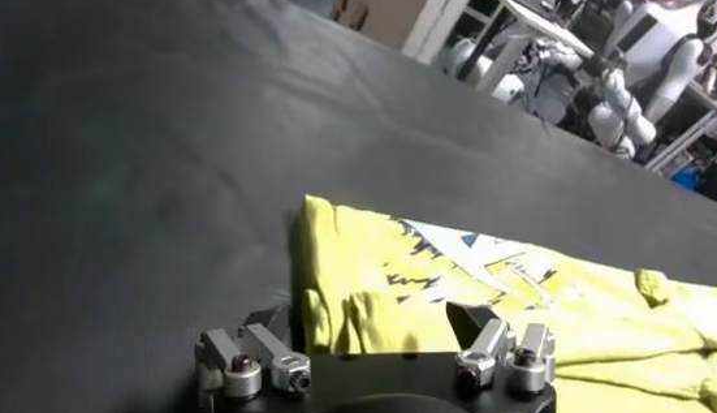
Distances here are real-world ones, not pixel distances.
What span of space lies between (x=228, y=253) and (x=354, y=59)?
1.087ft

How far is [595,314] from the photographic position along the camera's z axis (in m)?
0.338

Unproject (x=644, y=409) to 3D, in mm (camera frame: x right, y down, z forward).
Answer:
(203, 144, 300)

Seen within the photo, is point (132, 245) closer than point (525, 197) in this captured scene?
Yes

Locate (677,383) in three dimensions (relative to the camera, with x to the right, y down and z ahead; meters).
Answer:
(0.245, 0.136, 0.327)

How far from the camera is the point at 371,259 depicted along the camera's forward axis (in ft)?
0.861

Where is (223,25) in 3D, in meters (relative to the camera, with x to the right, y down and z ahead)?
(-0.130, -0.173, 0.407)

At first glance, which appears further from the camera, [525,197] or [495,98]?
[495,98]

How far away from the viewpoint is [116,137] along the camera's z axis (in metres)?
0.255

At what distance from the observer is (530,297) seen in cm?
32.5

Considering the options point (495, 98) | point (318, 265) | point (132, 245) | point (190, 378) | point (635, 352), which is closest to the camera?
point (190, 378)

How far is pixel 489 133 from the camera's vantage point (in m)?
0.540

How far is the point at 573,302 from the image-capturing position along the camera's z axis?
34.6cm

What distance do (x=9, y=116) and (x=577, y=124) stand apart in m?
2.460

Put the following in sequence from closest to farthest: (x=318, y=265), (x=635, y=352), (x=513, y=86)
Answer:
(x=318, y=265) → (x=635, y=352) → (x=513, y=86)

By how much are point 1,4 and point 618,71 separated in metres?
1.910

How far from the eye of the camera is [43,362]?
16.3 cm

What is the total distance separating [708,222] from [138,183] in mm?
888

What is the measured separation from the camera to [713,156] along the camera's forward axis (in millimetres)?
3784

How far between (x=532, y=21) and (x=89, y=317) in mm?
1469

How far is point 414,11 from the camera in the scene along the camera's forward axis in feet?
3.899

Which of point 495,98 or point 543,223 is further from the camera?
point 495,98

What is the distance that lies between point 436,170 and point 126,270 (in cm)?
29.0
